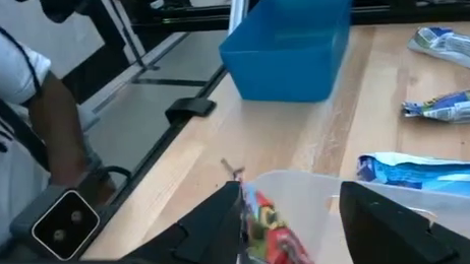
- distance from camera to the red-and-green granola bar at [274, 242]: 9.5 cm
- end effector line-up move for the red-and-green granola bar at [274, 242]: 0.6 cm left; 0.6 cm down
